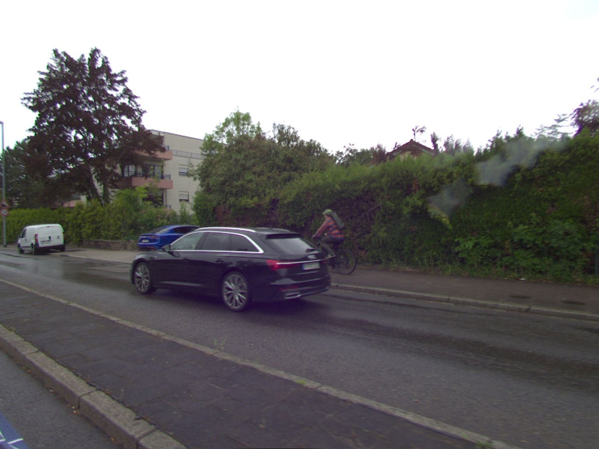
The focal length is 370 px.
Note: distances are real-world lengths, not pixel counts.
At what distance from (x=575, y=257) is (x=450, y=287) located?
3.04m

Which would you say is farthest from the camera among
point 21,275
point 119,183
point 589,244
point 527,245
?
point 119,183

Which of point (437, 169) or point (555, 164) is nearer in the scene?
point (555, 164)

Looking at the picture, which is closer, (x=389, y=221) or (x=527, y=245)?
(x=527, y=245)

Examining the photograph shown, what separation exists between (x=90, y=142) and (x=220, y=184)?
1583 centimetres

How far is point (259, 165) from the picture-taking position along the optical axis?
15.0 m

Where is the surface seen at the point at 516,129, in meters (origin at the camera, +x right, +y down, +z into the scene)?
(5.12, -2.19, 9.10)

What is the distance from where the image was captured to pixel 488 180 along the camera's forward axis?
9060 millimetres

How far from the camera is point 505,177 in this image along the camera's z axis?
9045 mm

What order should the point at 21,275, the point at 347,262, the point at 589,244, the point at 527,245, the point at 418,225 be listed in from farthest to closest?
1. the point at 21,275
2. the point at 418,225
3. the point at 527,245
4. the point at 589,244
5. the point at 347,262

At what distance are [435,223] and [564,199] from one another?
9.20 feet

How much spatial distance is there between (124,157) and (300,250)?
2866 cm

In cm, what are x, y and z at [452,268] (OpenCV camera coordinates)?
(398, 112, 998)

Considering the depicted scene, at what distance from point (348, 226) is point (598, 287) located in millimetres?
5373

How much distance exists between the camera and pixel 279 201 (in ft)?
43.5

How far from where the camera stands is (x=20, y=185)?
47829mm

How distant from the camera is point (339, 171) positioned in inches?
493

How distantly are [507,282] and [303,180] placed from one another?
693 cm

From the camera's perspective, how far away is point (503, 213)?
362 inches

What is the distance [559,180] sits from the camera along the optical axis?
8467mm

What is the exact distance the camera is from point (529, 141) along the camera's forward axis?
29.0ft

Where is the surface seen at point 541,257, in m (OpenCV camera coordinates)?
(5.56, 0.73, 8.90)

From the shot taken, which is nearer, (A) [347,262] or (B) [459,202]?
(A) [347,262]
